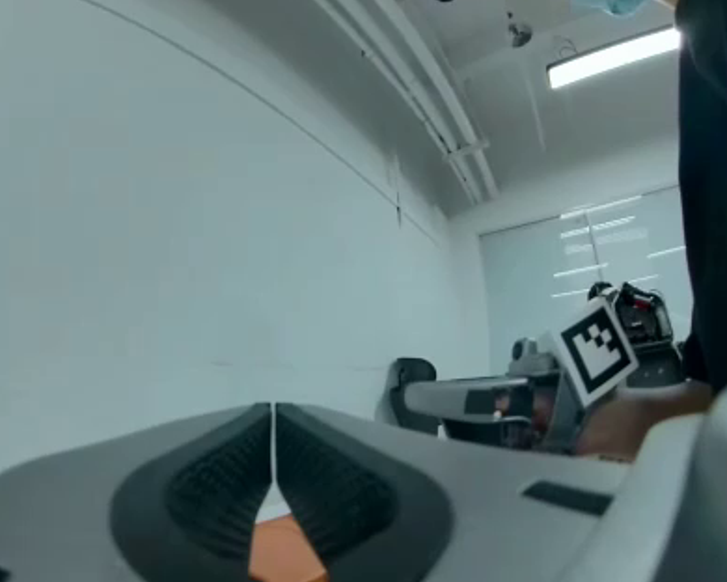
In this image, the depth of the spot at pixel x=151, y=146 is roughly 0.6 m.
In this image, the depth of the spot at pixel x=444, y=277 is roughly 2.6 m.
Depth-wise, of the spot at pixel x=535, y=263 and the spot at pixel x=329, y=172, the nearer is the spot at pixel x=329, y=172.
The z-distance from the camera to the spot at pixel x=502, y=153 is 3.0 m.
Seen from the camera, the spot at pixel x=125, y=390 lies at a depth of 0.5 m.
